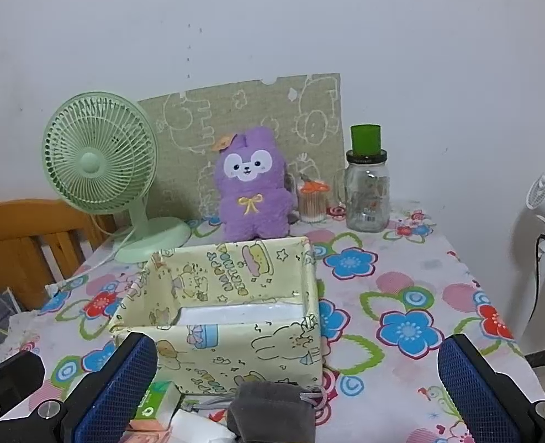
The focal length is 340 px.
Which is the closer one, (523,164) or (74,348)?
(74,348)

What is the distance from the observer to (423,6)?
538 mm

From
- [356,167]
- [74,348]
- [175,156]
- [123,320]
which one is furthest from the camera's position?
[175,156]

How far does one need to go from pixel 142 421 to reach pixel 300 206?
48.8 centimetres

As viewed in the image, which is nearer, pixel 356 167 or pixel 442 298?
pixel 442 298

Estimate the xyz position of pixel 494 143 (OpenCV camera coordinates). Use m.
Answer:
(0.492, -0.183, 0.631)

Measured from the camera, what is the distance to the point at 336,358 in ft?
1.116

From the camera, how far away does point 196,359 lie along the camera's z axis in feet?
0.914

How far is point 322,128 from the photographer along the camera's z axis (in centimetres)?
66.8

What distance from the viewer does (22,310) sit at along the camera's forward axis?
2.888 ft

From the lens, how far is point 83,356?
1.253ft

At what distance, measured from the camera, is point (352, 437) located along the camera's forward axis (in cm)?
24.8

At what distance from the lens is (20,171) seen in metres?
0.747

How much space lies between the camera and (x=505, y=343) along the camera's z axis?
0.301 m

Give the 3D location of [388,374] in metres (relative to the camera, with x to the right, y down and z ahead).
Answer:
(0.116, 0.155, 0.306)

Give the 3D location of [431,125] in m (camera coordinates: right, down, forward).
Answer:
(0.329, -0.205, 0.638)

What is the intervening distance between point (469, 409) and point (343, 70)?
0.651m

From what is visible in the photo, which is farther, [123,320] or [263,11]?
[263,11]

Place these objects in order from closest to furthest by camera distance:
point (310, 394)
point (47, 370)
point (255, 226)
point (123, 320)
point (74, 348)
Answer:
point (310, 394), point (123, 320), point (47, 370), point (74, 348), point (255, 226)

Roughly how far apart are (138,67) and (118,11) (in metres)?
0.148

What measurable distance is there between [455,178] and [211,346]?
64.2 cm

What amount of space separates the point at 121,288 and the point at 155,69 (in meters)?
0.446

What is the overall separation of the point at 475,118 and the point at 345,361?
59.2cm
